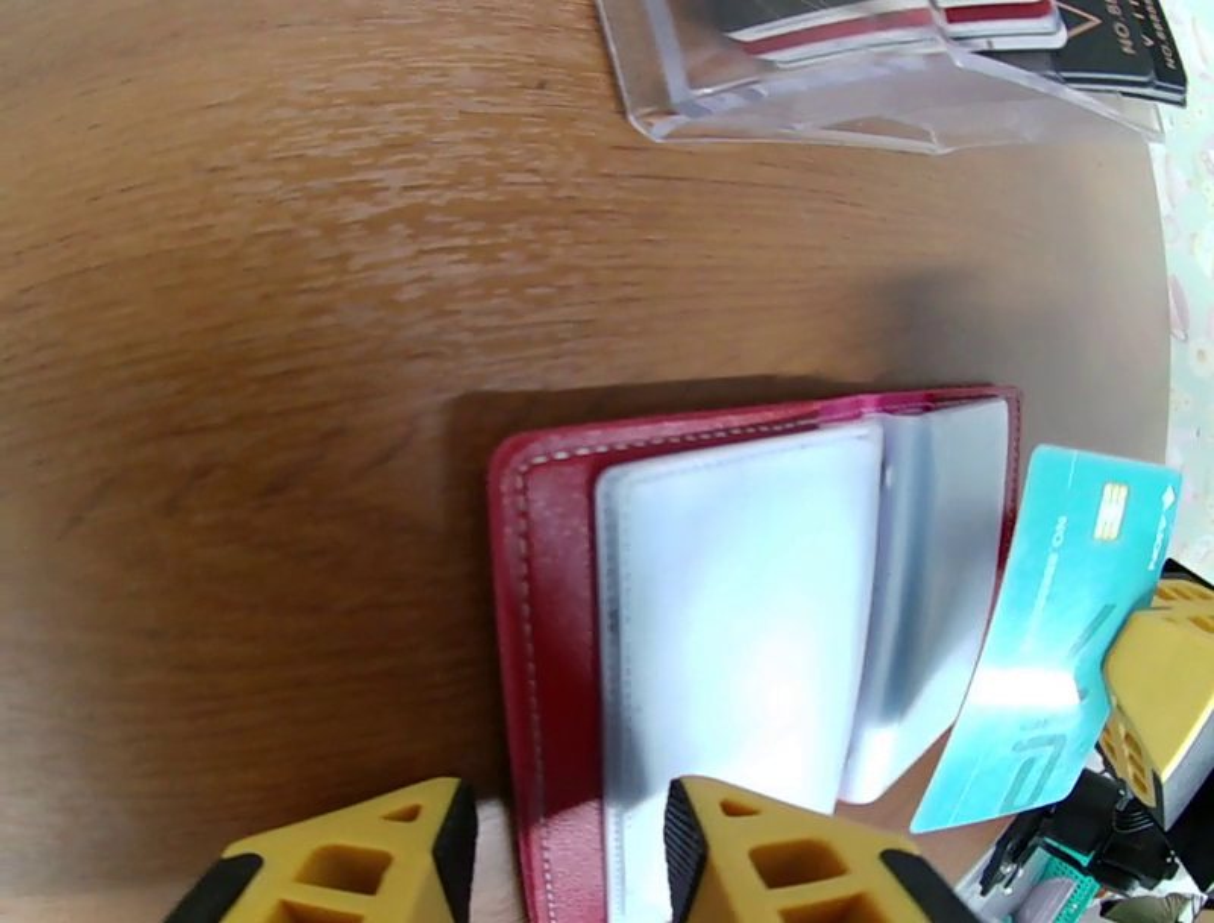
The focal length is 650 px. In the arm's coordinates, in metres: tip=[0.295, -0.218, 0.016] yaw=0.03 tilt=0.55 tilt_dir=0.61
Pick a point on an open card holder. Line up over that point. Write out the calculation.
Open card holder: pixel (531, 609)
Going straight down, the gripper lands at: (592, 787)
Error right in the picture ≈ -0.008 m
Error up in the picture ≈ 0.031 m
Picture right, in the arm's axes = (cos(yaw), sin(yaw)) = (cos(0.03), sin(0.03)) = (1.000, 0.030)
Picture up, in the arm's axes = (-sin(yaw), cos(yaw)) = (-0.030, 1.000)
Move = error right × picture right + error up × picture up = -0.008 × (1.000, 0.030) + 0.031 × (-0.030, 1.000) = (-0.009, 0.031) m
Target = tip + move = (0.295, -0.218) + (-0.009, 0.031) = (0.286, -0.187) m
Distance to move = √((-0.009)² + 0.031²) = 0.032 m
Lined up before the move (within 0.02 m)? 0.032 ≥ 0.02, so no
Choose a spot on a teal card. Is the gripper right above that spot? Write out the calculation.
Teal card: pixel (1049, 639)
Going straight down, the gripper lands at: (592, 787)
Error right in the picture ≈ 0.085 m
Error up in the picture ≈ 0.015 m
Picture right, in the arm's axes = (cos(yaw), sin(yaw)) = (cos(0.03), sin(0.03)) = (1.000, 0.030)
Picture up, in the arm's axes = (-sin(yaw), cos(yaw)) = (-0.030, 1.000)
Move = error right × picture right + error up × picture up = 0.085 × (1.000, 0.030) + 0.015 × (-0.030, 1.000) = (0.085, 0.018) m
Target = tip + move = (0.295, -0.218) + (0.085, 0.018) = (0.380, -0.200) m
Distance to move = √(0.085² + 0.018²) = 0.087 m
Lined up (within 0.02 m)? 0.087 ≥ 0.02, so no
